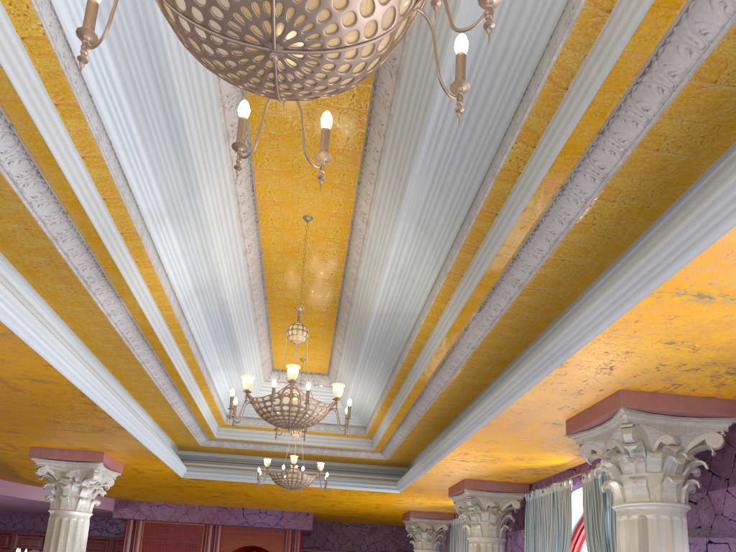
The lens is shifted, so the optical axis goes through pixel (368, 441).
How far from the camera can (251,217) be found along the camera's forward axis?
578 cm

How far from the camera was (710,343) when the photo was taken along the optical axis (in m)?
4.03

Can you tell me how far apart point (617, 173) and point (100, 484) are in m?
8.57

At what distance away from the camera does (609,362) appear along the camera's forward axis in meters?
4.45

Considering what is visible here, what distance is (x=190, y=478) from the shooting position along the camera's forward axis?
441 inches

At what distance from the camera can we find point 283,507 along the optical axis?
15.2 m

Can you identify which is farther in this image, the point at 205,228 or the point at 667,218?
the point at 205,228

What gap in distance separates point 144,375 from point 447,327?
3.69 m

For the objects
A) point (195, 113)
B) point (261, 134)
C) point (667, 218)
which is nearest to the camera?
point (667, 218)

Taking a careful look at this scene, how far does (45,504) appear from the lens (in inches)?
570

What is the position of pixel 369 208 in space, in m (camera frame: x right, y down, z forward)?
(0.02, -2.02, 5.32)

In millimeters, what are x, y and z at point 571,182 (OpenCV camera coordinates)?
(1155, -1469, 3488)

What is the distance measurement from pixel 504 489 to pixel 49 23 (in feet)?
26.7

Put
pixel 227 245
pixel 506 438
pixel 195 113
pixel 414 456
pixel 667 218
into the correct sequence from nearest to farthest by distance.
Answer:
pixel 667 218 < pixel 195 113 < pixel 227 245 < pixel 506 438 < pixel 414 456

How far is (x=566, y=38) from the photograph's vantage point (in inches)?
113

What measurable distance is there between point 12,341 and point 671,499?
541 centimetres

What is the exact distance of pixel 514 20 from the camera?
10.2ft

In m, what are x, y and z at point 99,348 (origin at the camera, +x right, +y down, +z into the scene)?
(-2.78, -0.96, 6.38)

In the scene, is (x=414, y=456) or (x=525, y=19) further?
(x=414, y=456)

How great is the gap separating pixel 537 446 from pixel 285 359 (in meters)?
4.36

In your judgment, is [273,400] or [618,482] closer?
[273,400]

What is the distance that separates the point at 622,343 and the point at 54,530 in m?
8.23

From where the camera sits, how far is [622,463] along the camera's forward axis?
5359 mm
